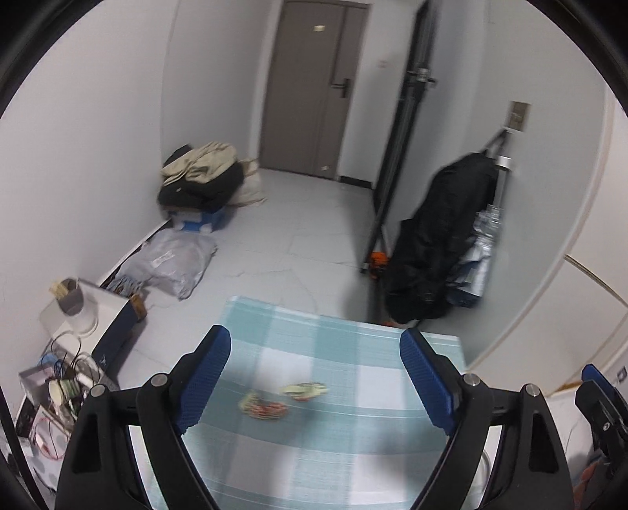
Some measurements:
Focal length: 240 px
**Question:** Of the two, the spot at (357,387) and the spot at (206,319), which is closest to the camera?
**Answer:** spot at (357,387)

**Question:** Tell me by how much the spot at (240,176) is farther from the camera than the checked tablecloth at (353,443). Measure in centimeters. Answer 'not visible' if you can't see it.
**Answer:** 100.1

